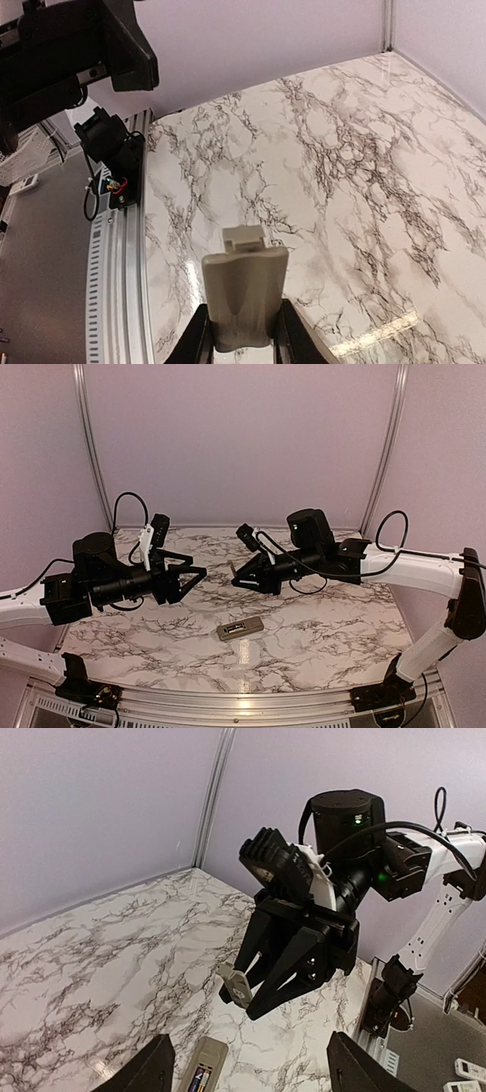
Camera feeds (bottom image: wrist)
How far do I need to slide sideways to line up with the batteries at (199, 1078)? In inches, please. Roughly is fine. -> 3 inches left.
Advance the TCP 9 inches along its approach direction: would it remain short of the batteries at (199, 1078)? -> Nope.
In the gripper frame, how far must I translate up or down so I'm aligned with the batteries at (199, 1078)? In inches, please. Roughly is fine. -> 10 inches down.
